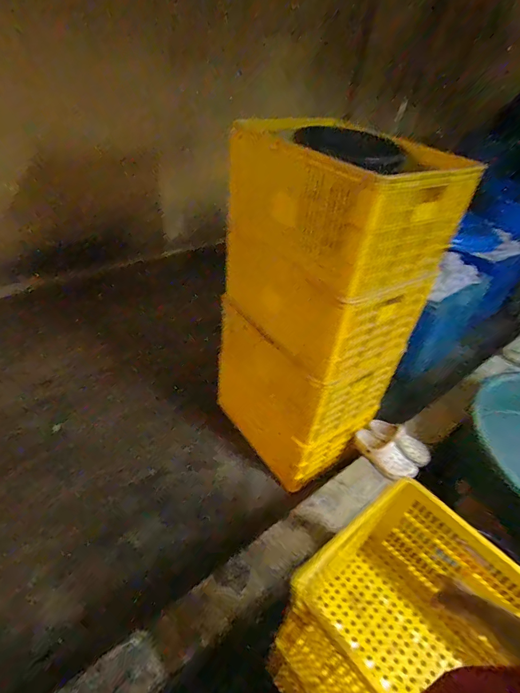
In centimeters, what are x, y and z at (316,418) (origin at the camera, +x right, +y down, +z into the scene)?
(19.1, 24.3, 127.3)

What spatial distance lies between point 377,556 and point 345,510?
0.21 m

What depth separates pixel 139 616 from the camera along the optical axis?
39.08 inches

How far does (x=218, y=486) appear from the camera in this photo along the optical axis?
1451mm

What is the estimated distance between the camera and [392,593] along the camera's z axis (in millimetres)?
1008

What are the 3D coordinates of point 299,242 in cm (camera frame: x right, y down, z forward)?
(10.3, -27.3, 99.6)

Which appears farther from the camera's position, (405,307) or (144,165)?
(144,165)

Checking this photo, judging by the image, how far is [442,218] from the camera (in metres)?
1.00

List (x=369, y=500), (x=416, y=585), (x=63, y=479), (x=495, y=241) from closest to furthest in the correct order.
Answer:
(x=416, y=585) → (x=63, y=479) → (x=369, y=500) → (x=495, y=241)

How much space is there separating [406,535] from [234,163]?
1127 mm

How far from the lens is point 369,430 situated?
1.52 metres

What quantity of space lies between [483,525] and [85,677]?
3.990 ft

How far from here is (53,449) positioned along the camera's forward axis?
125.9 centimetres

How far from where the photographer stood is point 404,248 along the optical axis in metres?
0.95

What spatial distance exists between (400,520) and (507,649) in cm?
35.9

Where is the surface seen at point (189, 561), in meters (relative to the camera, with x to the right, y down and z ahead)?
(-0.225, 0.689, 1.214)

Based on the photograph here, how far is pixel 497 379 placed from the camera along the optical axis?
1.57m

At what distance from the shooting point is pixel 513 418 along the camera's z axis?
161.2 cm

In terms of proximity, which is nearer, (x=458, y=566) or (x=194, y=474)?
(x=458, y=566)

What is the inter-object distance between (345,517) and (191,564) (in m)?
0.52

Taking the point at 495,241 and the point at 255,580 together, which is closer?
the point at 255,580

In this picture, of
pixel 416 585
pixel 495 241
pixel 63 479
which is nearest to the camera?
pixel 416 585

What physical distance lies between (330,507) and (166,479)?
58.6 centimetres
